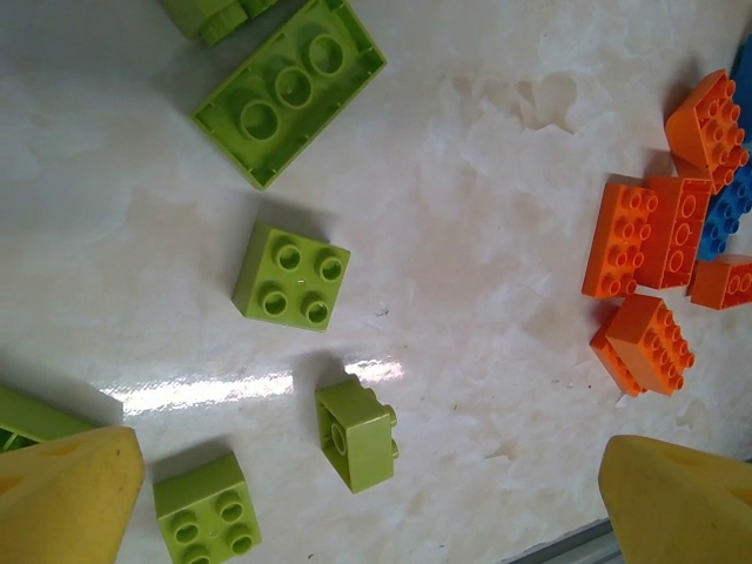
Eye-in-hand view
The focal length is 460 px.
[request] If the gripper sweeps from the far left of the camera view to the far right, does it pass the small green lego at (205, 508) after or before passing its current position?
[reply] before
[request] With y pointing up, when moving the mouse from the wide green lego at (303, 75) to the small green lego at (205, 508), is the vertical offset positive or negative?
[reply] negative
